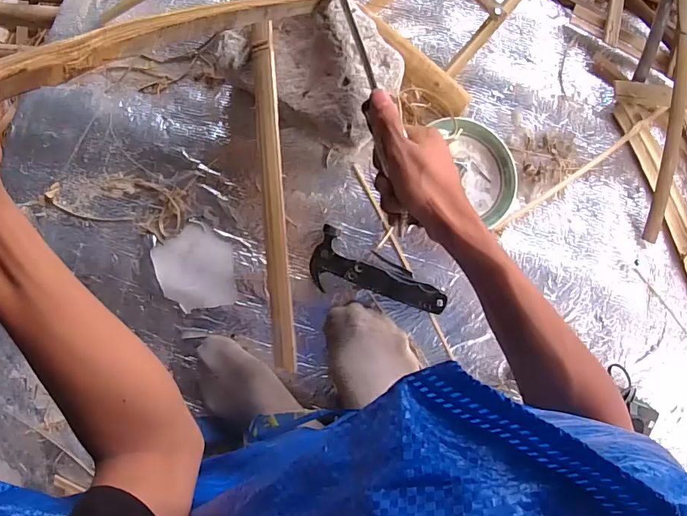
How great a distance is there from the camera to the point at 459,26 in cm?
52.6

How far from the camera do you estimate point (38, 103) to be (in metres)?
0.541

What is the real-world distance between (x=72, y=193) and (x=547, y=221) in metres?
0.608

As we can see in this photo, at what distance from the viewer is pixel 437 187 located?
1.210ft

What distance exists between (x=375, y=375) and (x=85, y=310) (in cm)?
32.1

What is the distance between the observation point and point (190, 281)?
52.9 centimetres

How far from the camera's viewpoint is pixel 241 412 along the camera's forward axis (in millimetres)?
508

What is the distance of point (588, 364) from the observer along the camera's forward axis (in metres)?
0.325

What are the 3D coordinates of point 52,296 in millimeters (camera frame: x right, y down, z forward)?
(-165, 24, 228)

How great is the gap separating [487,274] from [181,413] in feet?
0.850

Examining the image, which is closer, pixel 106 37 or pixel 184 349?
pixel 106 37

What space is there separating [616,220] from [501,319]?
290 millimetres

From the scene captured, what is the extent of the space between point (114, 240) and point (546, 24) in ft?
2.091

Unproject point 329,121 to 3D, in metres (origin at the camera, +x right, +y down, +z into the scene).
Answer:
(-0.012, -0.136, 0.450)

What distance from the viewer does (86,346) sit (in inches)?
9.84

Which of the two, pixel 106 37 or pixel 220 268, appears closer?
pixel 106 37

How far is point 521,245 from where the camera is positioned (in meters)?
0.522

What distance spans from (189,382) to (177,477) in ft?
0.856

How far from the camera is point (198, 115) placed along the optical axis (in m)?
0.535

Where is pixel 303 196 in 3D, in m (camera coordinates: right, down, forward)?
(-0.045, -0.071, 0.529)
